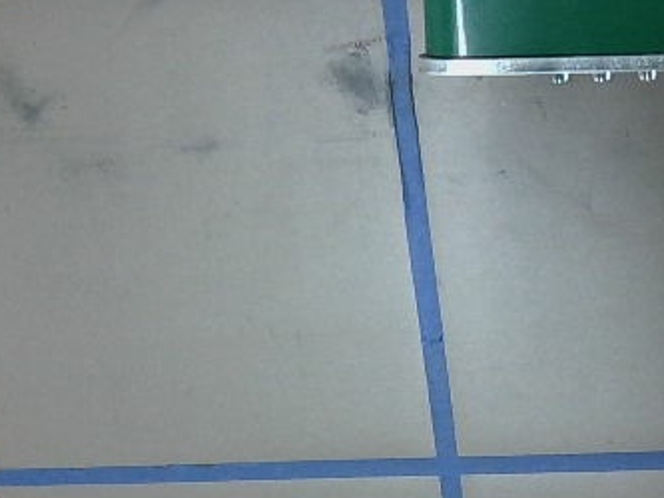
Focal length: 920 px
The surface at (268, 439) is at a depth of 449 millimeters.
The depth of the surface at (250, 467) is 457 millimeters.
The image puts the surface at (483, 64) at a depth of 291 millimeters.
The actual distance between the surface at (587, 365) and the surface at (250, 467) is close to 170 millimeters.
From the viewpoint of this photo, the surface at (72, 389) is 464 millimeters away.
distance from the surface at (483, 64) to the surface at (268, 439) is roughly 231 millimeters
